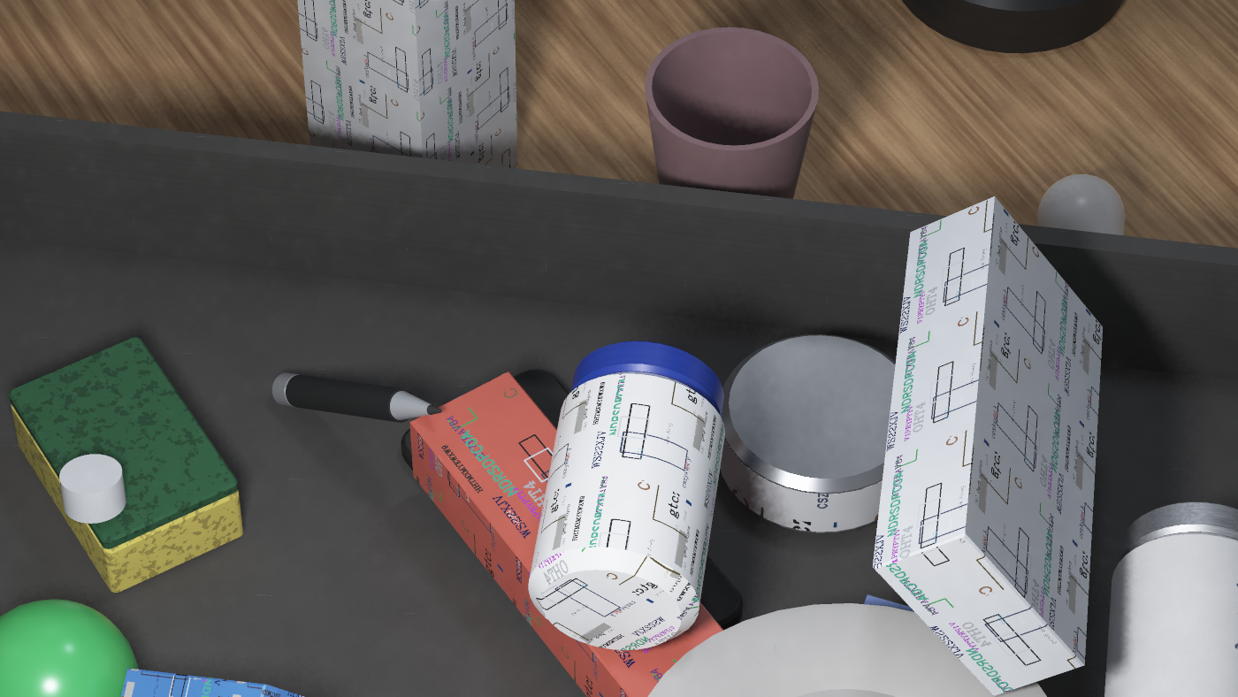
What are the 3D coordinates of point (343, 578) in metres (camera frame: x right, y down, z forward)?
(-0.112, 0.094, 1.385)

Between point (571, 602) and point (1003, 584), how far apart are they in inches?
6.47

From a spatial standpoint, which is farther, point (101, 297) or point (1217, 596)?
point (101, 297)

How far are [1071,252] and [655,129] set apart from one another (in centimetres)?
18.3

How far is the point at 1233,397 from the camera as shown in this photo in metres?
1.453

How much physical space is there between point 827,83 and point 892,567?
401mm

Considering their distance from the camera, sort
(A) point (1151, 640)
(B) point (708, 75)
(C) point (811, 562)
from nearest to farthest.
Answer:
(A) point (1151, 640) < (C) point (811, 562) < (B) point (708, 75)

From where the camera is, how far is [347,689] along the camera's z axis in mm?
1350

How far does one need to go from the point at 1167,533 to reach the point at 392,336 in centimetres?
35.2

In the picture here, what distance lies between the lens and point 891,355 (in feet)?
4.811

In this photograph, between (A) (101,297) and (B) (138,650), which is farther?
(A) (101,297)

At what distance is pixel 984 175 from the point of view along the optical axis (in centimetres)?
154.1

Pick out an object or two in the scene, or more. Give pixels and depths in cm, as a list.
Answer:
- cup (730, 109): 149.7 cm
- can (808, 432): 139.3 cm

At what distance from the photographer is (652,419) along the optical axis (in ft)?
4.247

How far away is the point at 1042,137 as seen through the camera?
1.557 m

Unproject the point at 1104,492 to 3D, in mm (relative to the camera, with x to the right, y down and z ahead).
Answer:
(203, 60, 1418)

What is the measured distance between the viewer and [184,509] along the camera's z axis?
1364 millimetres

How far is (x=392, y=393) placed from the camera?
1.382m
